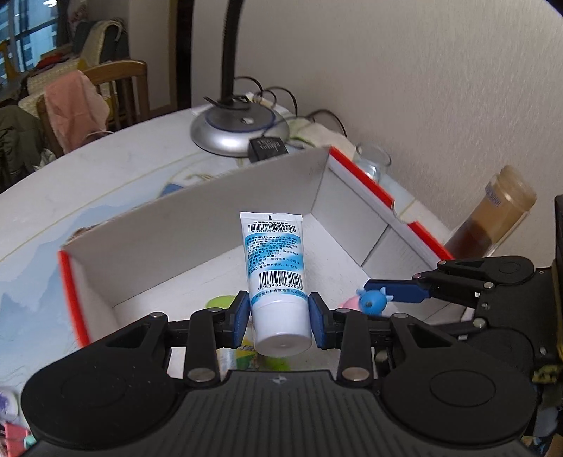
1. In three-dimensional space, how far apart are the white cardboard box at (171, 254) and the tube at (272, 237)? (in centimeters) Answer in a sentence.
Measured in 3D, the distance from the white cardboard box at (171, 254) to the tube at (272, 237) is 12.3 cm.
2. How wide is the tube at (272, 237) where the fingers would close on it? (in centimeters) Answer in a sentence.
Measured across, the tube at (272, 237) comes to 3.2 cm.
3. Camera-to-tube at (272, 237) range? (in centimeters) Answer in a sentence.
From the look of it, the tube at (272, 237) is 16.8 cm from the camera.
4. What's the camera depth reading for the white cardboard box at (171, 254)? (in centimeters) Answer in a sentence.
The white cardboard box at (171, 254) lies at roughly 23.9 cm from the camera.
